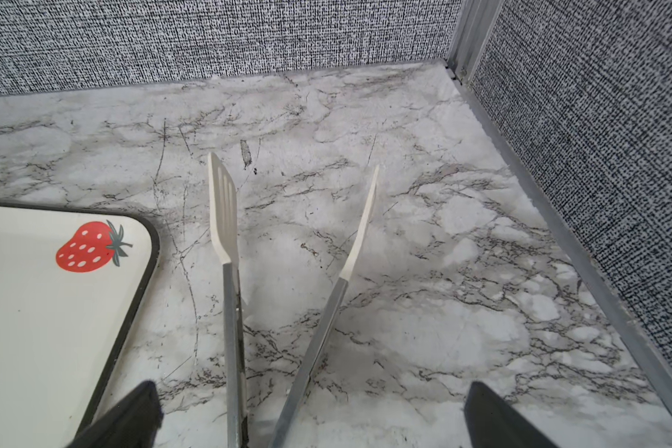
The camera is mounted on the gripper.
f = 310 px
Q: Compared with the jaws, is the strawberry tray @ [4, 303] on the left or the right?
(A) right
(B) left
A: (B) left
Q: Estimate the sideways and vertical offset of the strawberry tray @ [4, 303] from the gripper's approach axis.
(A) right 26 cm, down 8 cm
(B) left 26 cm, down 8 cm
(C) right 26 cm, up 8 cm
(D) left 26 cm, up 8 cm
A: (B) left 26 cm, down 8 cm
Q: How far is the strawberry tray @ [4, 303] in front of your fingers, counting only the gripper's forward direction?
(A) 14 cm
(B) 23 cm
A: (A) 14 cm
